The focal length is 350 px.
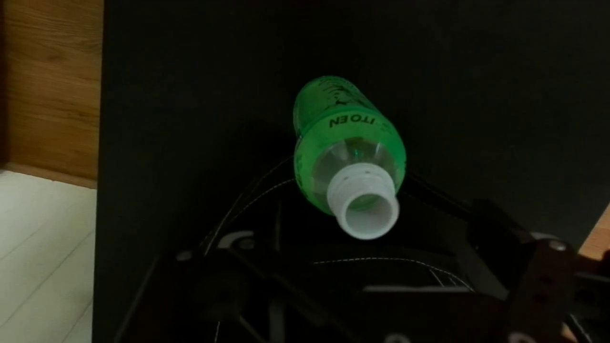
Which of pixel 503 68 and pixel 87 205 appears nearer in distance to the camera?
pixel 503 68

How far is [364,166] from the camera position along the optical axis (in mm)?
168

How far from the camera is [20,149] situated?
81.8cm

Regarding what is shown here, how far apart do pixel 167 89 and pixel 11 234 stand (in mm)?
548

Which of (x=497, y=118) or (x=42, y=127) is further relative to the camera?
(x=42, y=127)

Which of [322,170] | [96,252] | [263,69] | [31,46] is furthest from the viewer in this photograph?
[31,46]

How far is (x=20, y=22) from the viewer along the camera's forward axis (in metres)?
0.717

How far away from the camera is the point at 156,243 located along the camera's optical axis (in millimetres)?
395

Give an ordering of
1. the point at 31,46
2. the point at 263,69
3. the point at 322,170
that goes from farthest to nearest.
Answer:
the point at 31,46
the point at 263,69
the point at 322,170

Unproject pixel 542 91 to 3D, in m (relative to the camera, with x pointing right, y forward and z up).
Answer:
(0.227, 0.339, 0.079)

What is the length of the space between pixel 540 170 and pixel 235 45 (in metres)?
0.337

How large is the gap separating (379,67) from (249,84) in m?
0.123

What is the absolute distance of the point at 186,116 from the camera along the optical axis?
0.339 meters

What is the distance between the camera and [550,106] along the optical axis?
0.346 m

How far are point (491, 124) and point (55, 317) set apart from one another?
636mm

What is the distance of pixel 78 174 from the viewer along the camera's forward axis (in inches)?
33.15

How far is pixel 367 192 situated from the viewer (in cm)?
15.3

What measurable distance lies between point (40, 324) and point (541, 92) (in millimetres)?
693

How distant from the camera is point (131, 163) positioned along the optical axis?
357 mm

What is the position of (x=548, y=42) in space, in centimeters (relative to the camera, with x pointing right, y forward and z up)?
(22.2, 32.2, 12.0)

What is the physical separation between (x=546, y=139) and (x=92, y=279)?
0.687 meters

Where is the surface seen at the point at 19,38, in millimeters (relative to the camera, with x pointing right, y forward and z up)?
(-598, 729, 279)

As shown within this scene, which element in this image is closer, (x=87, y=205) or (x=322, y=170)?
(x=322, y=170)
